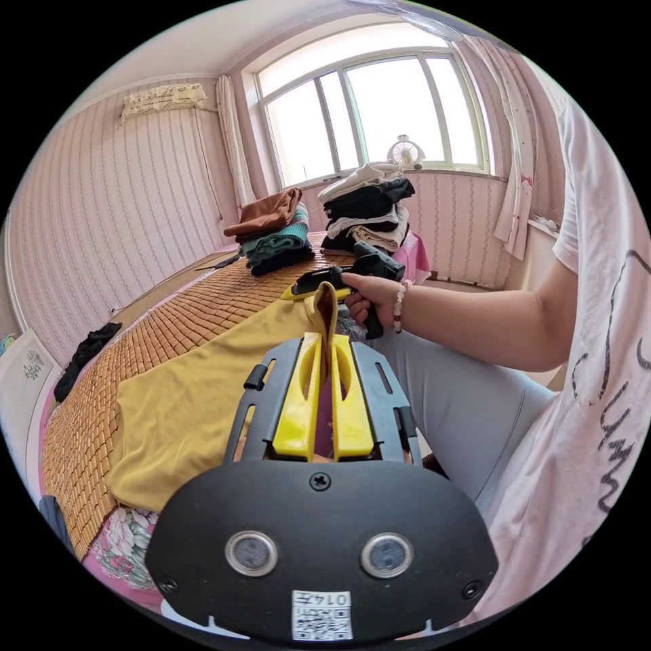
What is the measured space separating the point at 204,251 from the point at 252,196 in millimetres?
926

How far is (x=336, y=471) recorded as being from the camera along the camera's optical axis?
0.048 meters

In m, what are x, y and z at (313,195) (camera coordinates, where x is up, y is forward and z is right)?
(1.491, 1.774, -0.146)

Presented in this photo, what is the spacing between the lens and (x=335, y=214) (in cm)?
69.1

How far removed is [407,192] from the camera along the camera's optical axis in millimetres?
661

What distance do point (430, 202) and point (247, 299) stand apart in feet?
5.405

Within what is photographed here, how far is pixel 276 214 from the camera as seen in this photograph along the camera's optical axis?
0.667 meters

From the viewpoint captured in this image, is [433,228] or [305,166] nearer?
[433,228]

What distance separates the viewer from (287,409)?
74mm

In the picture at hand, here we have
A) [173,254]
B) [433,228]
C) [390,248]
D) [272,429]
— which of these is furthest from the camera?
[173,254]

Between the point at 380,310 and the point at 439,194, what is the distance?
1.644 metres

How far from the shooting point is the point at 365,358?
0.100 meters

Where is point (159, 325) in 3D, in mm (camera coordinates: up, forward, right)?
(28, 606, -696)

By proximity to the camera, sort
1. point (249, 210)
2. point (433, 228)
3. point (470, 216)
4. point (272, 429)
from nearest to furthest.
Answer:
point (272, 429), point (249, 210), point (470, 216), point (433, 228)

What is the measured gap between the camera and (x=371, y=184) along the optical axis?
0.553 m

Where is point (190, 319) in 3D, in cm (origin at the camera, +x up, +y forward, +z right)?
(4.6, 57.9, -49.0)

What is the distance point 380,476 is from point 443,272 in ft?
6.498

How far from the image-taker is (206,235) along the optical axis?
1918mm

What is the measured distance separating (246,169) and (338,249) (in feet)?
7.396

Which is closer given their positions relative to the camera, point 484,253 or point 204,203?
point 484,253

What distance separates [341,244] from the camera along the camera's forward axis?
705mm

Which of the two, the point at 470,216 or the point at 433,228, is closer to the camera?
the point at 470,216

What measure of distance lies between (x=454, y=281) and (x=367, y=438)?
6.579 ft
